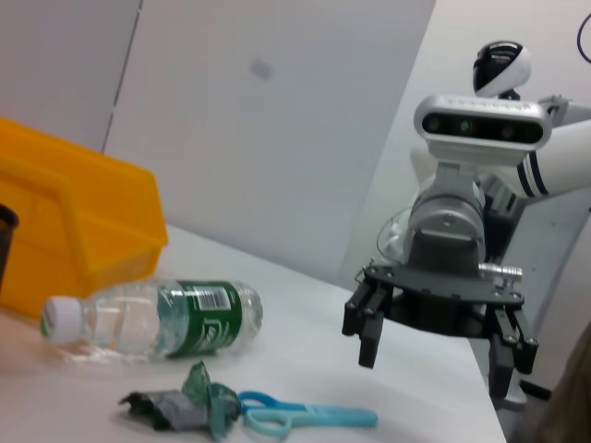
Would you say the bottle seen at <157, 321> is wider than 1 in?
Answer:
yes
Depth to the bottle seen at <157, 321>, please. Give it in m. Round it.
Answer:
The bottle seen at <157, 321> sits about 0.42 m away.
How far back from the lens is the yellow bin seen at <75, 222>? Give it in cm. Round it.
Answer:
It's about 41 cm away.
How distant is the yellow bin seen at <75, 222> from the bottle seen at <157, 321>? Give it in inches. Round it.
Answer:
I'd say 4 in.
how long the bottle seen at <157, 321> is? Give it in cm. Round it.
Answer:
I'd put the bottle seen at <157, 321> at 18 cm.
